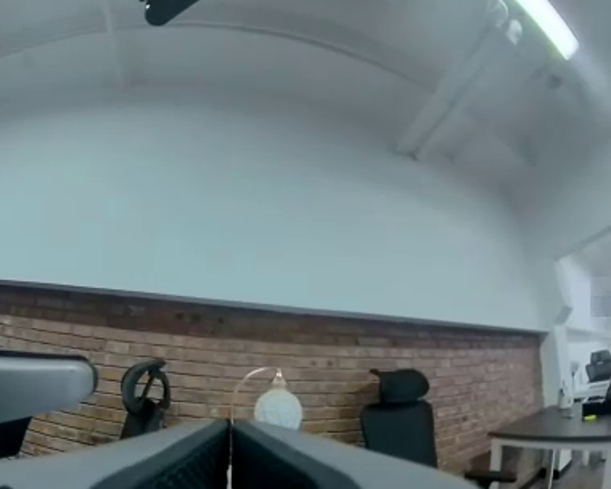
what depth is the spot at (237,166) at
Report lengths in meters. Digits only.
=> 1.33
What is the distance between the camera and the spot at (438,309) (meters)? Digits only.
=> 1.37
I wonder if the spot at (436,182) is further away from the camera than the spot at (90,410).
=> Yes
Is it the spot at (124,197) or the spot at (102,131) that's farther from the camera?
=> spot at (102,131)
Check: the spot at (193,92) nearer than 3 m to camera?
=> Yes
